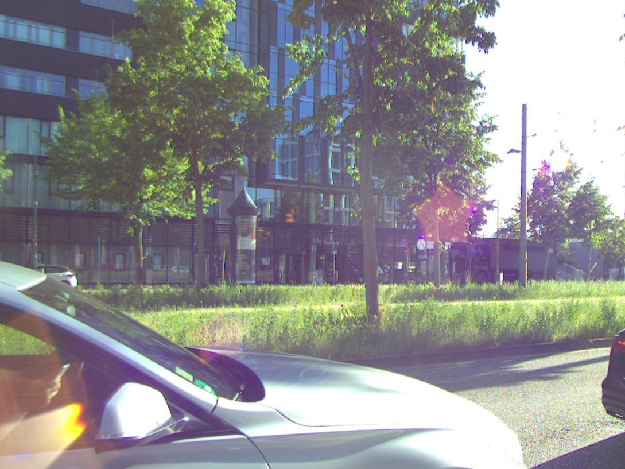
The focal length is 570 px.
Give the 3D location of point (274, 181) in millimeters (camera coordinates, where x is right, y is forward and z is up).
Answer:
(-3056, 47549, 4245)

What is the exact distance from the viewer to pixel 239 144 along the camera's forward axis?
19413mm

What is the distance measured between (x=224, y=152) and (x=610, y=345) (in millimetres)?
16249

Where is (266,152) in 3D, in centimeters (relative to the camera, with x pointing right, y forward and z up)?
(-170, 2174, 295)

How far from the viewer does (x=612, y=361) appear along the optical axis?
181 inches

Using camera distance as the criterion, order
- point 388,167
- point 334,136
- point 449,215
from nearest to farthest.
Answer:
point 334,136 < point 388,167 < point 449,215

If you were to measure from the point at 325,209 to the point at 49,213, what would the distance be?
959 inches

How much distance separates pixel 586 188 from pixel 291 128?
76.2 ft

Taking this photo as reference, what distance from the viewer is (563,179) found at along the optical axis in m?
42.5

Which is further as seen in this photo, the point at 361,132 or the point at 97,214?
the point at 97,214

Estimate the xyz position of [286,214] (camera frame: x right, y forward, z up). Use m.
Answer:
(-2.24, 51.71, 1.73)

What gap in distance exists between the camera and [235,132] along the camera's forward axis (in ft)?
62.7

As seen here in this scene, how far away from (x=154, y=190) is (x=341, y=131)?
20.4 metres

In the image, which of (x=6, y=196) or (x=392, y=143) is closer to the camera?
(x=392, y=143)

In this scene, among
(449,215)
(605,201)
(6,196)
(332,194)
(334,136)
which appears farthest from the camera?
(332,194)

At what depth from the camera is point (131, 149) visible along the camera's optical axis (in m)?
18.2

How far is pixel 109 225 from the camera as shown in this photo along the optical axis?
42393 mm

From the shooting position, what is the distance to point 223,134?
66.8ft

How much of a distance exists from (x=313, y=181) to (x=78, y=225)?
17.8 m

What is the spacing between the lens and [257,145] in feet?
63.7

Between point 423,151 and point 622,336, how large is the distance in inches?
737

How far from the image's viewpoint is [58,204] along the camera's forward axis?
40960 millimetres

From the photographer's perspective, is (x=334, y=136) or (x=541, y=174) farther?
(x=541, y=174)
